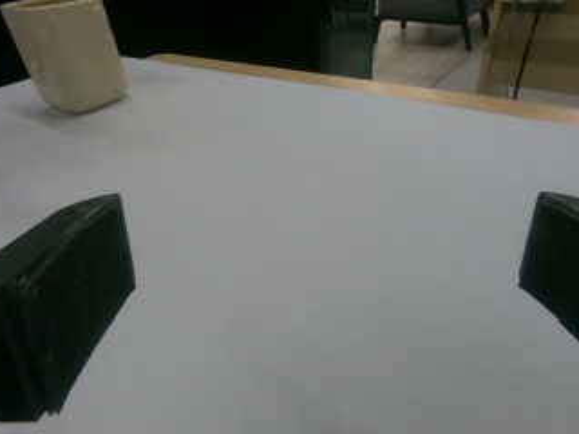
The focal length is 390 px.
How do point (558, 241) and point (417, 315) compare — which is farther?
point (417, 315)

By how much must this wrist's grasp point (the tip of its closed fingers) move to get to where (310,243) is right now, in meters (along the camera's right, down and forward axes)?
(0.001, 0.009, 0.127)

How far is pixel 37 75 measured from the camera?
1.404ft

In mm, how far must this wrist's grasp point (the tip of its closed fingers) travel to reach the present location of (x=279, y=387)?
86

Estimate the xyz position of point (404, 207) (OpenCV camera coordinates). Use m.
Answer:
(0.076, -0.007, 0.260)

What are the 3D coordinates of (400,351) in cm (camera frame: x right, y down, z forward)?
(5.0, 6.0, 17.3)

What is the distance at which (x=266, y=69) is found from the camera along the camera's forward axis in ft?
2.003

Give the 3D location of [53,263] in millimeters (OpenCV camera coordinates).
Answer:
(-38, 8, 65)

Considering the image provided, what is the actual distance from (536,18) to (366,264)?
56.79 inches

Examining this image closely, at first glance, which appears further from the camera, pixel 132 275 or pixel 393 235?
pixel 393 235

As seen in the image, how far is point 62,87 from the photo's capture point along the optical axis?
16.64 inches

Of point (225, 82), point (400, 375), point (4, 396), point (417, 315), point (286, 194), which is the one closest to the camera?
point (4, 396)

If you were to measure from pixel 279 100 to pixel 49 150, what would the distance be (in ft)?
0.773

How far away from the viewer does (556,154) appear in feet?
0.977

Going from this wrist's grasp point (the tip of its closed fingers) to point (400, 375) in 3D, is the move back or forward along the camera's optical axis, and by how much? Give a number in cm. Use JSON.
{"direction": "forward", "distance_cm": 5.2}

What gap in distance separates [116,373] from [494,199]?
24.3cm

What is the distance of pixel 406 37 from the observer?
11.909 feet

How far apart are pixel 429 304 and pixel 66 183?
29.1 centimetres

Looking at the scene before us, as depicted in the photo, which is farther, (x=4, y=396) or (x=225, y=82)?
(x=225, y=82)

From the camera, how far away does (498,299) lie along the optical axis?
0.627 feet

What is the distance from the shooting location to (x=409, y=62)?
9.703 ft

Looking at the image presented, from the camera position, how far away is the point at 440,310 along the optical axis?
189 mm

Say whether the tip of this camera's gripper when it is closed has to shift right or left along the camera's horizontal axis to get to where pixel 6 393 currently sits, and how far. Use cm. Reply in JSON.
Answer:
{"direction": "left", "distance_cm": 5.4}

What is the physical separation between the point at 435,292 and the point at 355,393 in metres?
0.070

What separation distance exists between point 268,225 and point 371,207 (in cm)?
7.0

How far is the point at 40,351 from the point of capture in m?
0.061

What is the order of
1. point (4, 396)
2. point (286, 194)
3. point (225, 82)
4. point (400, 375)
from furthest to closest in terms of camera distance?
point (225, 82)
point (286, 194)
point (400, 375)
point (4, 396)
